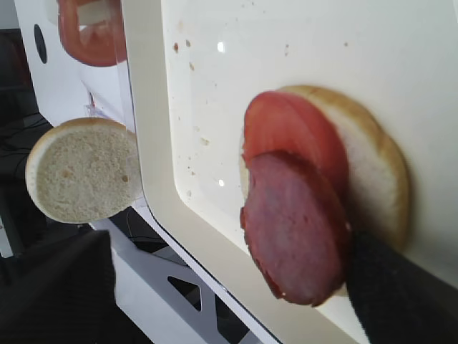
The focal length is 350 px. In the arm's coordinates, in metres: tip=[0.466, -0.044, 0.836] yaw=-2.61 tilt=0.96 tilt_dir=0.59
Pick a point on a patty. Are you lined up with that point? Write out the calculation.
Patty: pixel (297, 228)
Where the gripper would land if it went straight down: (283, 233)
Gap right in the image ≈ 0.005 m
Gap up in the image ≈ 0.005 m
Image right, in the arm's axes = (cos(yaw), sin(yaw)) = (cos(-2.61), sin(-2.61)) = (-0.862, -0.507)
Image up, in the arm's axes = (-sin(yaw), cos(yaw)) = (0.507, -0.862)
Move = gap right × image right + gap up × image up = 0.005 × (-0.862, -0.507) + 0.005 × (0.507, -0.862) = (-0.002, -0.007) m
New position = tip + move = (0.466, -0.044) + (-0.002, -0.007) = (0.464, -0.051) m
Distance to move = √((-0.002)² + (-0.007)²) = 0.007 m
Lined up (within 0.02 m)? 0.007 < 0.02, so yes
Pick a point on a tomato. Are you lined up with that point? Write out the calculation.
Tomato: pixel (287, 132)
Where the gripper would land if it went straight down: (283, 233)
Gap right in the image ≈ -0.015 m
Gap up in the image ≈ 0.033 m
Image right, in the arm's axes = (cos(yaw), sin(yaw)) = (cos(-2.61), sin(-2.61)) = (-0.862, -0.507)
Image up, in the arm's axes = (-sin(yaw), cos(yaw)) = (0.507, -0.862)
Move = gap right × image right + gap up × image up = -0.015 × (-0.862, -0.507) + 0.033 × (0.507, -0.862) = (0.030, -0.021) m
New position = tip + move = (0.466, -0.044) + (0.030, -0.021) = (0.496, -0.065) m
Distance to move = √(0.030² + (-0.021)²) = 0.037 m
Lined up (within 0.02 m)? 0.037 ≥ 0.02, so no
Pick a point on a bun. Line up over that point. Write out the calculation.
Bun: pixel (376, 173)
Where the gripper would land if it went straight down: (283, 233)
Gap right in the image ≈ 0.017 m
Gap up in the image ≈ 0.026 m
Image right, in the arm's axes = (cos(yaw), sin(yaw)) = (cos(-2.61), sin(-2.61)) = (-0.862, -0.507)
Image up, in the arm's axes = (-sin(yaw), cos(yaw)) = (0.507, -0.862)
Move = gap right × image right + gap up × image up = 0.017 × (-0.862, -0.507) + 0.026 × (0.507, -0.862) = (-0.001, -0.031) m
New position = tip + move = (0.466, -0.044) + (-0.001, -0.031) = (0.465, -0.075) m
Distance to move = √((-0.001)² + (-0.031)²) = 0.031 m
Lined up to begin with (within 0.02 m)? 0.031 ≥ 0.02, so no
